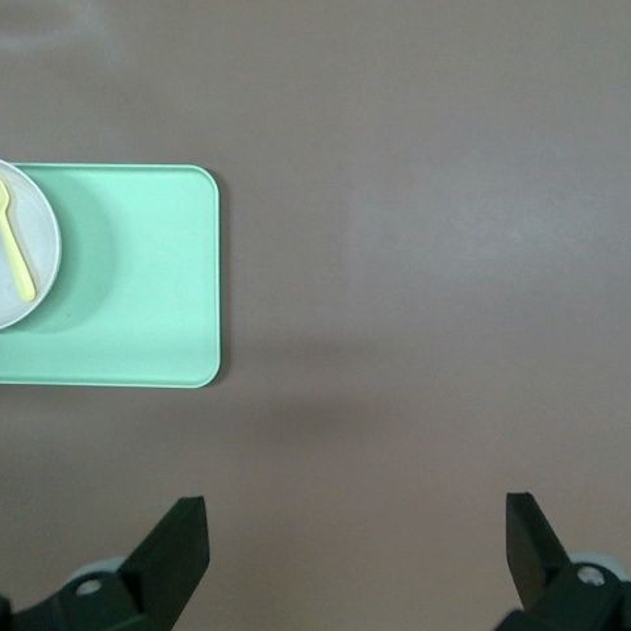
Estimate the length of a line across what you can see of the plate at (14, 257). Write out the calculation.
Real span ≈ 18.7 cm
Endpoints: (14, 167), (14, 324)
Span in pixels = 324 - 167 = 157 px
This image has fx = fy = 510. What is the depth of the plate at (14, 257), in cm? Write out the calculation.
Distance = focal length · real span / span in pixels = 510 · 18.7 / 157 = 60.7 cm
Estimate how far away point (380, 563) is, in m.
0.64
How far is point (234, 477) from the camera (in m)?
0.64
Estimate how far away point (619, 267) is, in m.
0.60
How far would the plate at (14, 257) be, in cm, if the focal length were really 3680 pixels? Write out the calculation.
Distance = focal length · real span / span in pixels = 3680 · 18.7 / 157 = 438.3 cm
